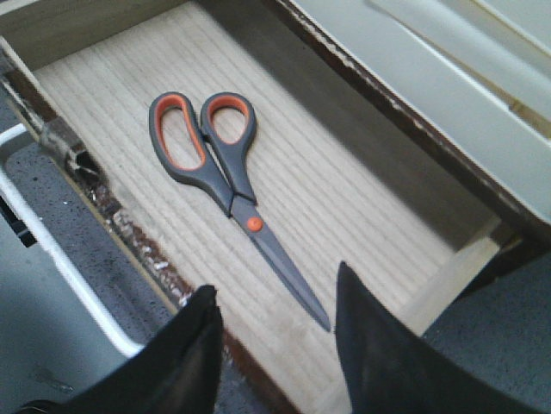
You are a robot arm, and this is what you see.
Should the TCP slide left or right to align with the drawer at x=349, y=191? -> right
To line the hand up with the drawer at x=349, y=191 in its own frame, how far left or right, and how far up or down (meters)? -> right: 0.050 meters / down: 0.032 meters
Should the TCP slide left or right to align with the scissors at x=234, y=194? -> left
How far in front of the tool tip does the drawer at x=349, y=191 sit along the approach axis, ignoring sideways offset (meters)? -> 0.188 meters
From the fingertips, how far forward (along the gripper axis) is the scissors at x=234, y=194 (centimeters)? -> 16.8 centimeters
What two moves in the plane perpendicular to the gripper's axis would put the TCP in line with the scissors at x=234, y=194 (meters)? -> left: 0.030 meters / down: 0.027 meters
